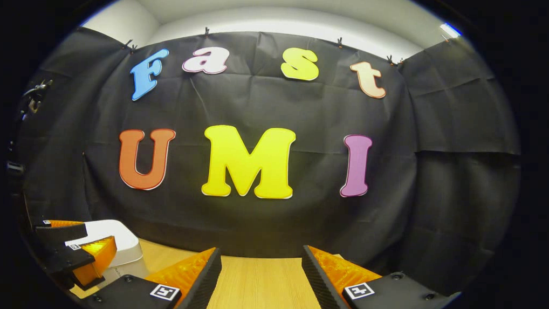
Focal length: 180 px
In this image, the depth of the surface at x=136, y=131 is roughly 606 mm.
The depth of the surface at x=177, y=236 is 593 mm.
Along the camera's viewing axis, the surface at x=311, y=116 is 738 mm out.
